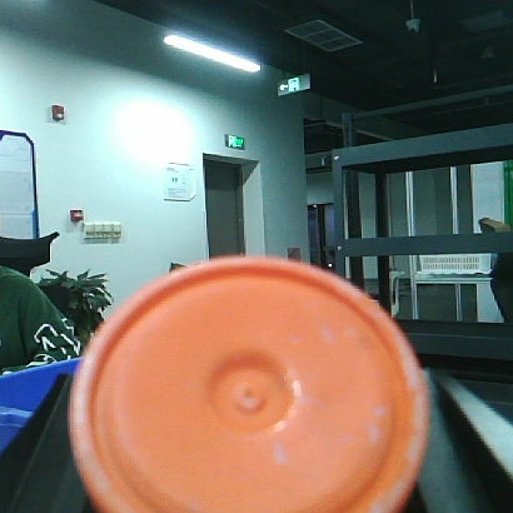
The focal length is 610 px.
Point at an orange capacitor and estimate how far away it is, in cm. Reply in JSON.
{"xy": [249, 419], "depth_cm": 8.2}
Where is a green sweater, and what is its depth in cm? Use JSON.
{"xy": [10, 332], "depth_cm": 180.9}
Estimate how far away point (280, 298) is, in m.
0.092
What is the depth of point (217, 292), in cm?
9.3
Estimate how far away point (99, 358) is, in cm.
8.8
